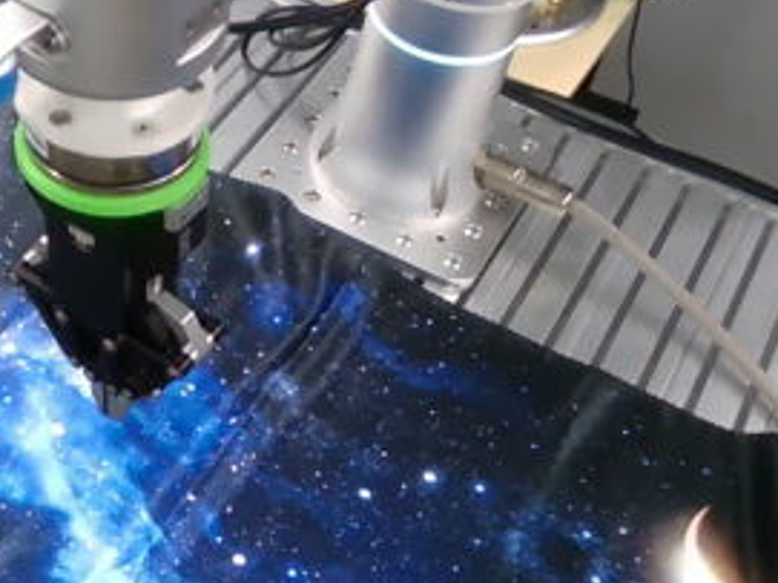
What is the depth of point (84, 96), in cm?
51.7
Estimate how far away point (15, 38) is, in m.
0.513
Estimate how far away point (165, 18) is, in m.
0.493
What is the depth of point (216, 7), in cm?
51.2
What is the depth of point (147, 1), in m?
0.486
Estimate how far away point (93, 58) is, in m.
0.502
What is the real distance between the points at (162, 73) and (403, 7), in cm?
54.9
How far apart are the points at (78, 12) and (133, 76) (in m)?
0.035
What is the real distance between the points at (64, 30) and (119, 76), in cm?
2.8
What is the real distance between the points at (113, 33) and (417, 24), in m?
0.571
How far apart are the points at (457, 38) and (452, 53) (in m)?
0.013
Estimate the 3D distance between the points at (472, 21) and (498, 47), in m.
0.040
